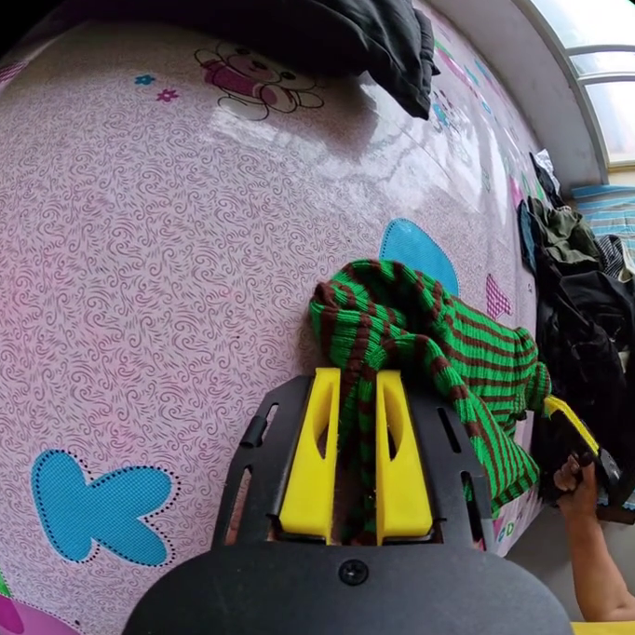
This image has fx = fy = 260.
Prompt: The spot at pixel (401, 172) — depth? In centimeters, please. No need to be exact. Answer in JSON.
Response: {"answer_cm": 28}

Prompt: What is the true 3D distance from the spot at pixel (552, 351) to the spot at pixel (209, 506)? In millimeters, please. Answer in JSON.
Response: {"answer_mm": 832}

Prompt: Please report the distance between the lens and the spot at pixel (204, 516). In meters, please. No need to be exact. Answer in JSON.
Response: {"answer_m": 0.14}

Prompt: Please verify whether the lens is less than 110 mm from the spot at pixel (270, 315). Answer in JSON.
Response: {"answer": false}

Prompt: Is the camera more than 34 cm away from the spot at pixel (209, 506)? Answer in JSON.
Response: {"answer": false}

